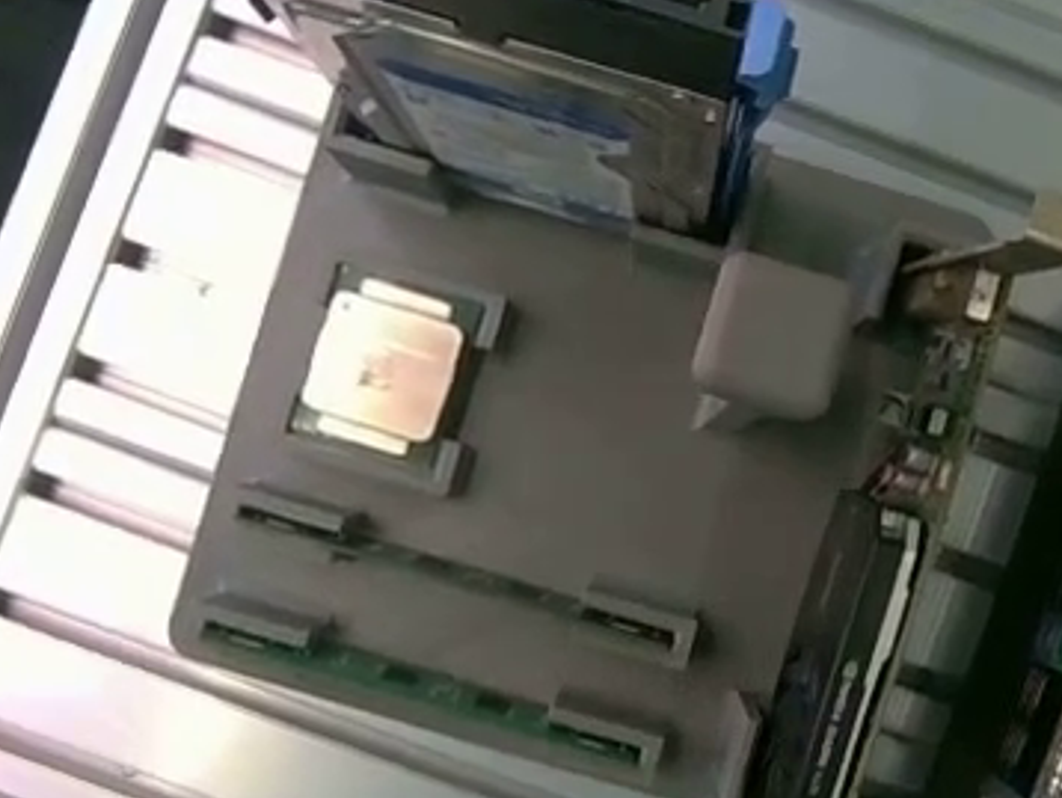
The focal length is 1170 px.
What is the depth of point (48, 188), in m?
0.375
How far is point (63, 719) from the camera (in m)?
0.371
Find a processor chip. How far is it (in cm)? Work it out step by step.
Position in the image: (378, 387)
Edges: (360, 441), (408, 294)
Span in the image = sqrt((408 - 360)**2 + (441 - 294)**2) = 155 px
Real span ~ 4.8 cm
Depth = focal length * real span / span in the image = 1170 * 4.8 / 155 = 36.2 cm
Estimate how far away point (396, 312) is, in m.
0.358
